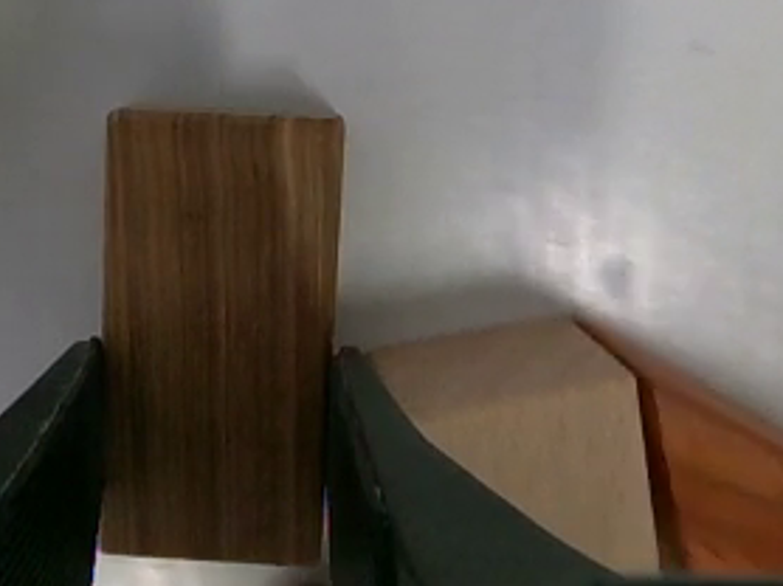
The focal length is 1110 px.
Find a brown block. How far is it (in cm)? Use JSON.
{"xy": [223, 201], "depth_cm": 13.5}
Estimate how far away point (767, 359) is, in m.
0.15
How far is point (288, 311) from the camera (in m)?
0.14
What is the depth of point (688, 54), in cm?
14.7
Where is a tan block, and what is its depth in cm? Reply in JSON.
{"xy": [530, 407], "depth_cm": 12.8}
